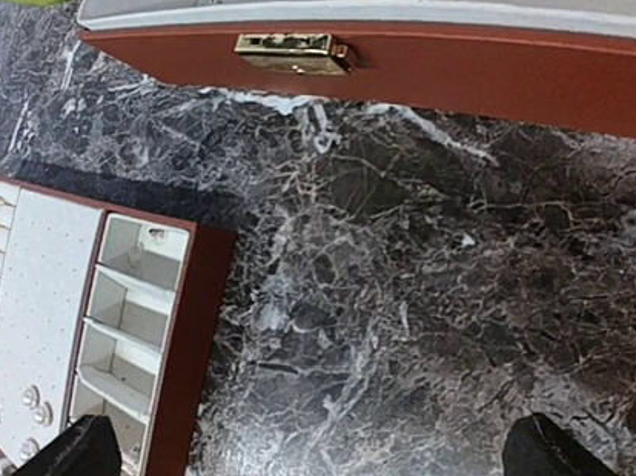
Should the camera swing left or right to carry the cream-lined red-brown tray near (89, 300) away from the centre of the view?
1: left 2: right
2: right
If x were measured leftward from the right edge, which of the cream-lined red-brown tray near (89, 300) and the image centre would have the higher x, the object or the centre?
1: the centre 2: the object
2: the object
